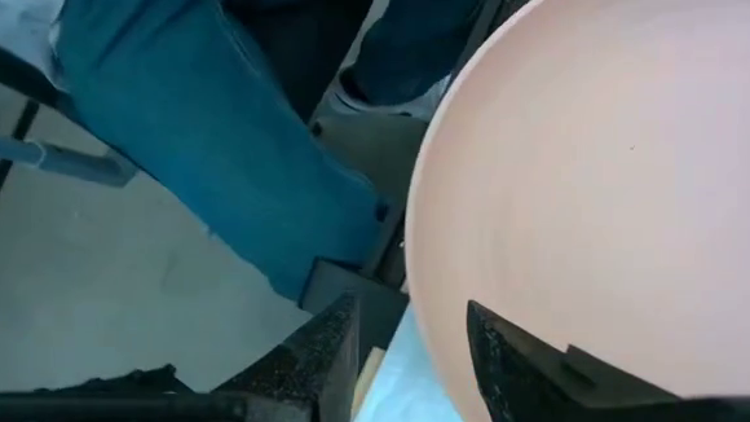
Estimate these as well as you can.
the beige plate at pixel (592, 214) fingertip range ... 0.085 meters
